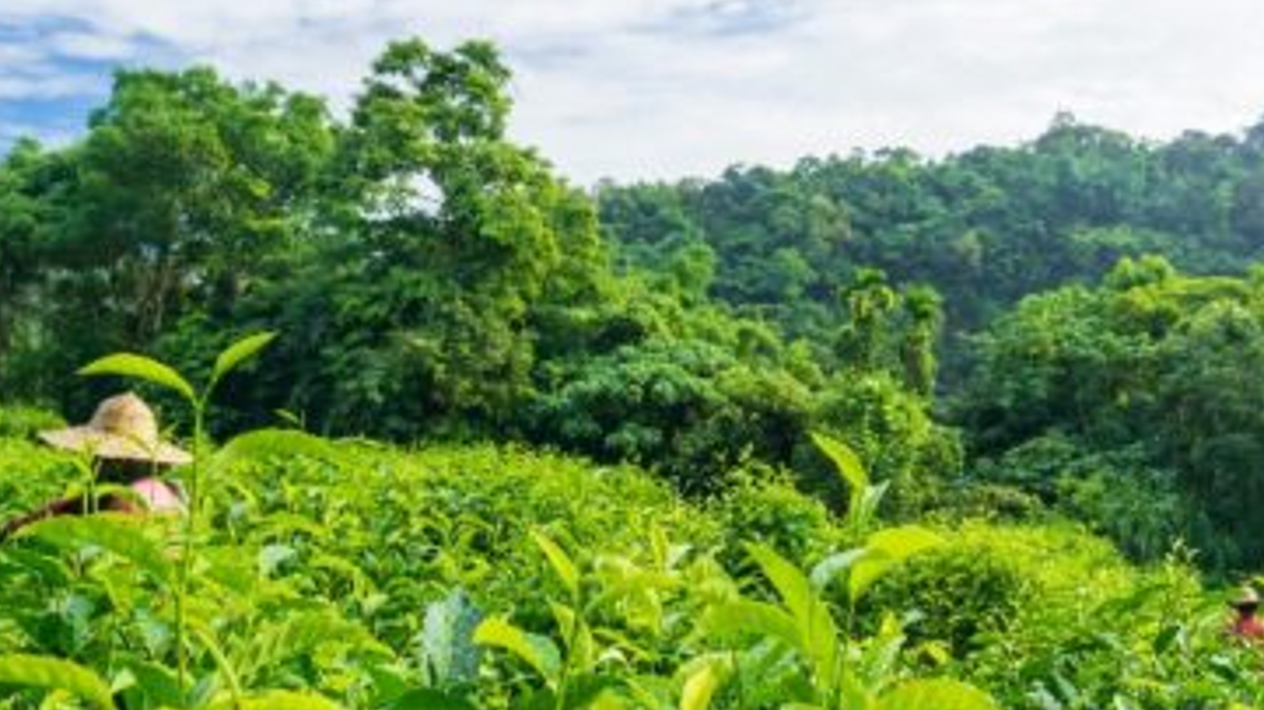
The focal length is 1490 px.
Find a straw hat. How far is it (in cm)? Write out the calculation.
Location: (120, 435)
Endpoints: (43, 431), (190, 456)
Size in pixels = sqrt((190 - 43)^2 + (456 - 431)^2) = 149 px
Actual size: about 38.0 cm
Distance from the camera = focal length * actual size / size in pixels = 1490 * 38.0 / 149 = 380.0 cm
